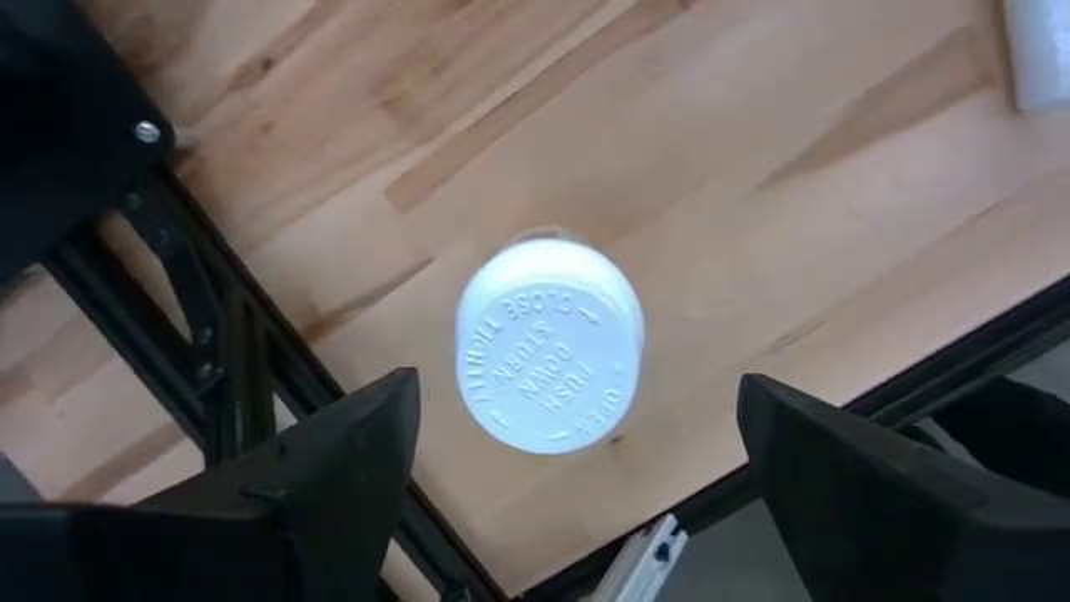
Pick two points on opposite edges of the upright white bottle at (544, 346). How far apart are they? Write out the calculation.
True size ~ 5.1 cm
Edges: (457, 346), (642, 346)
Apparent size = 642 - 457 = 185 px
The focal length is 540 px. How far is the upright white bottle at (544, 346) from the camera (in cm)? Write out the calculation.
Distance = focal length * true size / apparent size = 540 * 5.1 / 185 = 14.9 cm
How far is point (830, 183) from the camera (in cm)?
26.3
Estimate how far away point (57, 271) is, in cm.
26.2
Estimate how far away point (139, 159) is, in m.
0.25
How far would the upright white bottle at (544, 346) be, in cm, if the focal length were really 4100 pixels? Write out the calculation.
Distance = focal length * true size / apparent size = 4100 * 5.1 / 185 = 113.0 cm
